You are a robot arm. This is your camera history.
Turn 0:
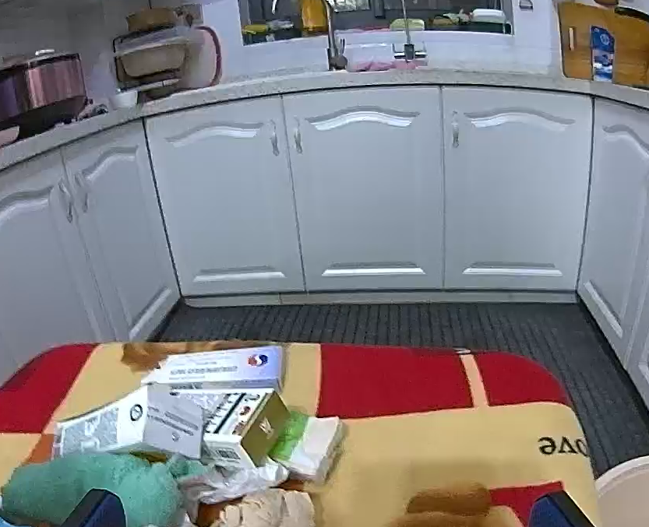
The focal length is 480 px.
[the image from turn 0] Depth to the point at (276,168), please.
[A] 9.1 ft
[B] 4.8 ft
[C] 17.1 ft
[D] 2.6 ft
B
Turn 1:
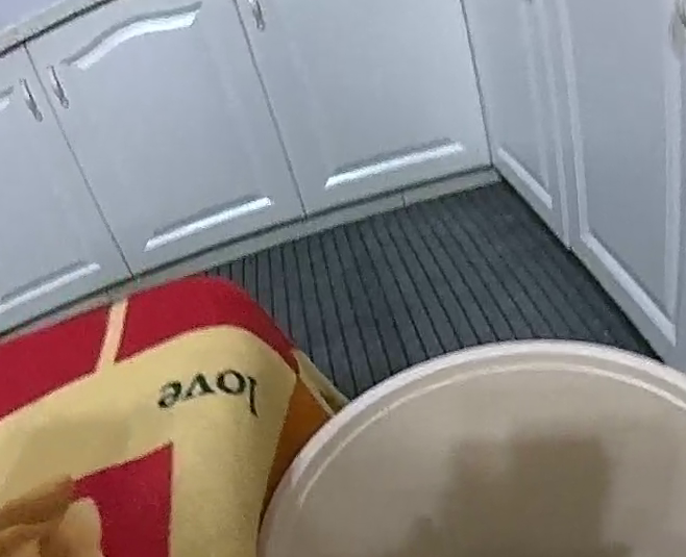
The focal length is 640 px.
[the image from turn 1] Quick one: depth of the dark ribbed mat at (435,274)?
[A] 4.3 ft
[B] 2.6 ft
A
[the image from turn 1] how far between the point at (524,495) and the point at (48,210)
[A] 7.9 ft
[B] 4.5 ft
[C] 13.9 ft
B
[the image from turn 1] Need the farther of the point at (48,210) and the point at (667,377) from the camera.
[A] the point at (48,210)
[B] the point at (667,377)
A
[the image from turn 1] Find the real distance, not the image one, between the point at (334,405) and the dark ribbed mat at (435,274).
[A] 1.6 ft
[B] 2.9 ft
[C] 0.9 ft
B
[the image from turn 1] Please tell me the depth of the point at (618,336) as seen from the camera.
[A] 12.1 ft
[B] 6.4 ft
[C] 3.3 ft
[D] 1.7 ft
C
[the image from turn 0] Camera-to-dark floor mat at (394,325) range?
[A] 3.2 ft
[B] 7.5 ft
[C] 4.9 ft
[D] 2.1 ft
C
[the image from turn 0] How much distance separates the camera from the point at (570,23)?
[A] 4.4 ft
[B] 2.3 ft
A
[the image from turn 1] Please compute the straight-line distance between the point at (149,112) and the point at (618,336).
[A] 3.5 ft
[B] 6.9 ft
A
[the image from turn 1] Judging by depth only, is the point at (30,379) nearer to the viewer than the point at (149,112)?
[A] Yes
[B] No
A
